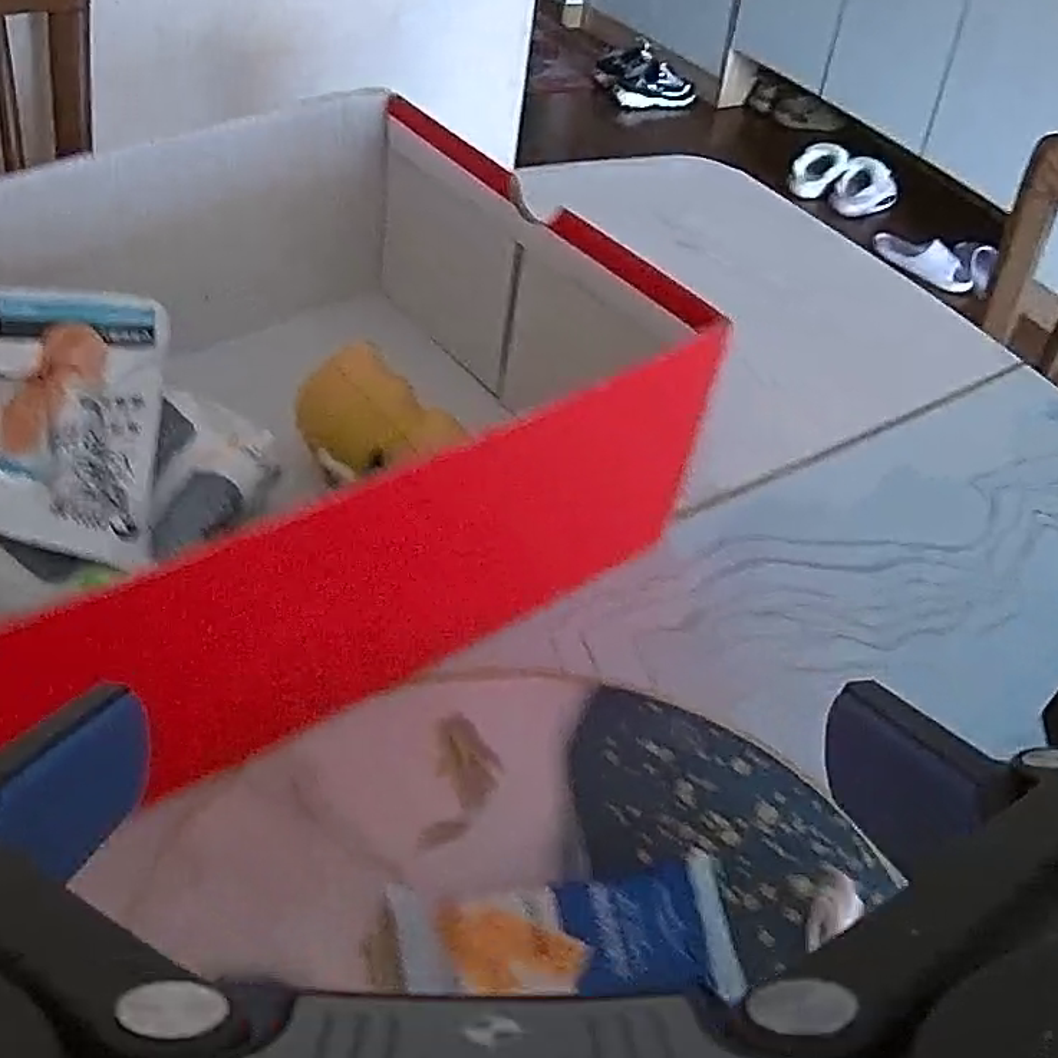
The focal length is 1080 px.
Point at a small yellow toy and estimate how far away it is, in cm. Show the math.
Pixel: (368, 425)
Edge pixels: (324, 481), (409, 383)
Apparent span = √((409 − 324)² + (481 − 383)²) = 130 px
True span ≈ 4.9 cm
Distance from the camera = focal length × true span ÷ apparent span = 1080 × 4.9 ÷ 130 = 40.7 cm
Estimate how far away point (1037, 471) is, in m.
0.491
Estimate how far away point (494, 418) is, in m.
0.470
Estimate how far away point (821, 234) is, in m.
0.652
